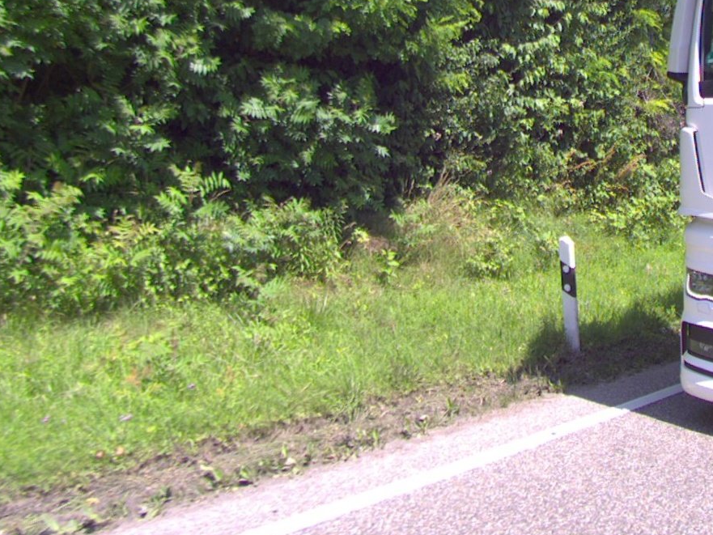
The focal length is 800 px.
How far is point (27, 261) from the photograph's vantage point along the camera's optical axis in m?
6.67

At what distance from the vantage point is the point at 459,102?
951 centimetres

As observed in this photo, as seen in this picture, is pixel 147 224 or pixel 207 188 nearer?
pixel 207 188

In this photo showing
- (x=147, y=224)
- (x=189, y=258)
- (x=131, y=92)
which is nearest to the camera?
(x=189, y=258)

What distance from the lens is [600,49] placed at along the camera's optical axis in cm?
1214

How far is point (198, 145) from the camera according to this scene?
8.43m

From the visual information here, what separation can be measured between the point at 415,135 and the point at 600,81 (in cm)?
393

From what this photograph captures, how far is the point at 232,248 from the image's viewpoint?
7403 millimetres

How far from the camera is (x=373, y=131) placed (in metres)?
9.26

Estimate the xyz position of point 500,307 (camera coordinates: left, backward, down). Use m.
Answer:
(-1.53, -8.45, 0.41)

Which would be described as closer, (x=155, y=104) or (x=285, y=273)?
(x=155, y=104)

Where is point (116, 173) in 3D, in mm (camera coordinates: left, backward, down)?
(2176, -7635, -847)

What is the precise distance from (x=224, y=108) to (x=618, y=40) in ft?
25.0

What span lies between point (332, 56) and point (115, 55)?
2.61 meters

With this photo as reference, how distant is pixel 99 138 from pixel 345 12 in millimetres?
2611

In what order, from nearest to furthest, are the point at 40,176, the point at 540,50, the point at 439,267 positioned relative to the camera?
the point at 40,176
the point at 439,267
the point at 540,50

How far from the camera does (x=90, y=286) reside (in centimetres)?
700

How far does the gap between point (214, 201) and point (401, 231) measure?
2127 millimetres

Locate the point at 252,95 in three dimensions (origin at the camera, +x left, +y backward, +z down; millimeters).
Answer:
(1059, -8318, -1707)

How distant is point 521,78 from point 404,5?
3048mm

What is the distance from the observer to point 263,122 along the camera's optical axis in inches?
313

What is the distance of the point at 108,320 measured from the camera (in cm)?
702
